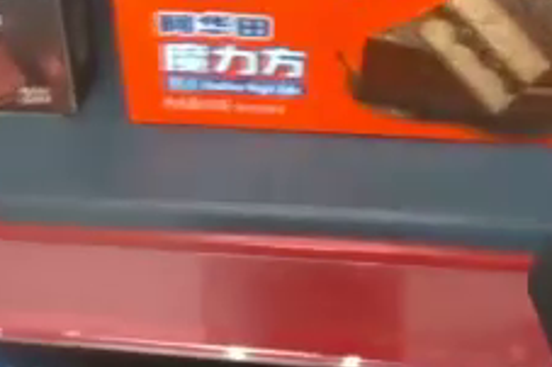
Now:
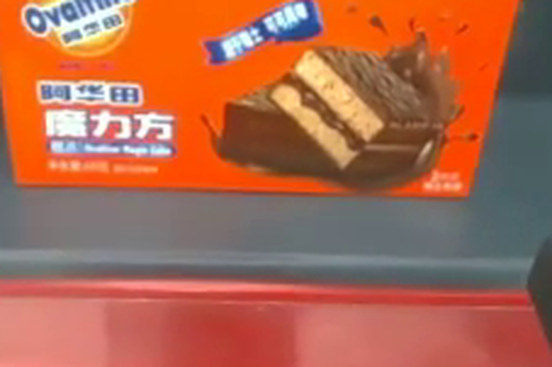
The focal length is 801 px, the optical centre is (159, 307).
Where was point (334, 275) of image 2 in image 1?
[480, 239]
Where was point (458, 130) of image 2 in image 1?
out of view
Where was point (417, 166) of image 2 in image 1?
out of view
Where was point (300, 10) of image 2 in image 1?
out of view
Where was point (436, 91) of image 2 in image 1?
out of view
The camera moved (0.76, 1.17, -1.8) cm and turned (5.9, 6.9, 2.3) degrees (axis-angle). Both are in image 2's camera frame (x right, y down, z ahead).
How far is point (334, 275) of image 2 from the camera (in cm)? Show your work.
In image 1: (480, 239)
Lens distortion: small
Without the rotation = (480, 239) rotated by (-5.9, -6.9, -2.3) degrees = (370, 312)
Shift in y = 312 - 275 = 37 px
Pixels from centre = 312 - 307 = 5 px
Depth = (focal length · move down - pixels from centre · move ahead) / shift = (801 · 1.17 - 5 · (-1.8)) / 37 = (937.17 - (-9)) / 37 = 946.17 / 37 = 25.6 cm
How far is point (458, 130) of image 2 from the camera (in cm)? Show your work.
In image 1: out of view, so can't triangulate
Estimated depth ≈ 27.4 cm
